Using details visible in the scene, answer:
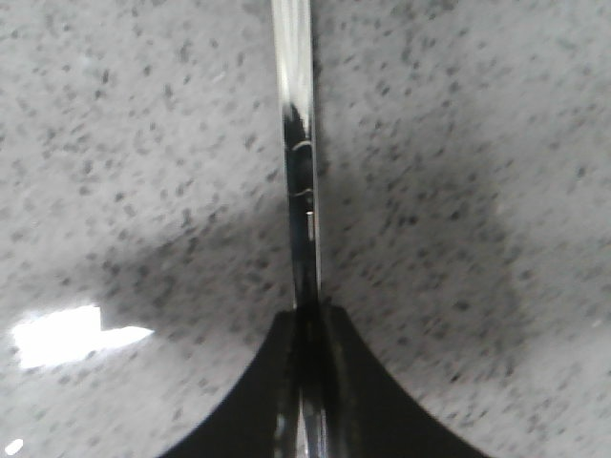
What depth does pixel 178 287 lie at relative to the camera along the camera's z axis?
12.2cm

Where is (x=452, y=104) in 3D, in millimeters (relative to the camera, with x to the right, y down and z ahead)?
(38, -28, 118)

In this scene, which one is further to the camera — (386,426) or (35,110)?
(35,110)

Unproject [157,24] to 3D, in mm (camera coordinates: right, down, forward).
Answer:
(-34, -46, 112)

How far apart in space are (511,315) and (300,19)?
0.308 ft

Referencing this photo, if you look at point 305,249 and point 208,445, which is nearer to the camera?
point 208,445

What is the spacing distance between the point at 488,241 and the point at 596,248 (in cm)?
2.9

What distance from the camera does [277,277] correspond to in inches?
4.83

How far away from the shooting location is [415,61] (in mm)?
116

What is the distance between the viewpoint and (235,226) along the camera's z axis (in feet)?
0.39

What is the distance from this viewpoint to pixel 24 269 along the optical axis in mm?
119

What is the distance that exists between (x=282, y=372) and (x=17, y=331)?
3.10 inches

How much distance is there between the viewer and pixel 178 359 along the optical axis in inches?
4.92

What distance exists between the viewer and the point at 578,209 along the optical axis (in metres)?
0.12

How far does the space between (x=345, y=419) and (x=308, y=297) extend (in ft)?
0.17

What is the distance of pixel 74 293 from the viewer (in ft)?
0.40

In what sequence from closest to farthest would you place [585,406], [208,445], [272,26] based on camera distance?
1. [208,445]
2. [272,26]
3. [585,406]

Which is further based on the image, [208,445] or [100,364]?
[100,364]

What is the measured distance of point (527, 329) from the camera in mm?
128

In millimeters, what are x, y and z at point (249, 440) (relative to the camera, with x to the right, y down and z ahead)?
(-7, 31, 65)

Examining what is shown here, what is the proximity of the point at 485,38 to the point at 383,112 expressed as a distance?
3.0 cm

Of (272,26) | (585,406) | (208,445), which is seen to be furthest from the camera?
(585,406)
